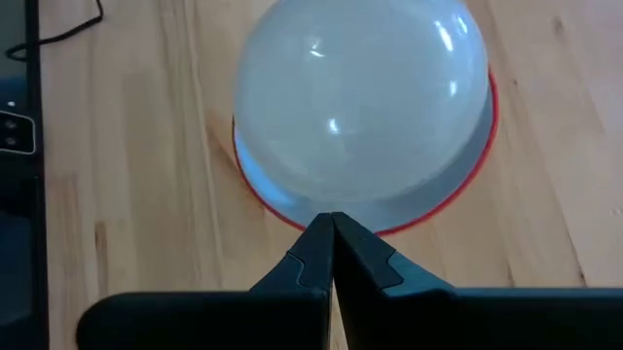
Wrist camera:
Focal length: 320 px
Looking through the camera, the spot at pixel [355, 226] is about 0.094 meters away.
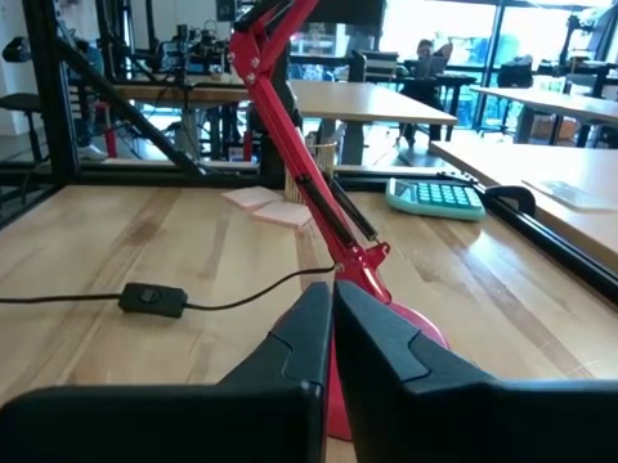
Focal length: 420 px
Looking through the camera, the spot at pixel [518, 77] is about 4.198 meters away.
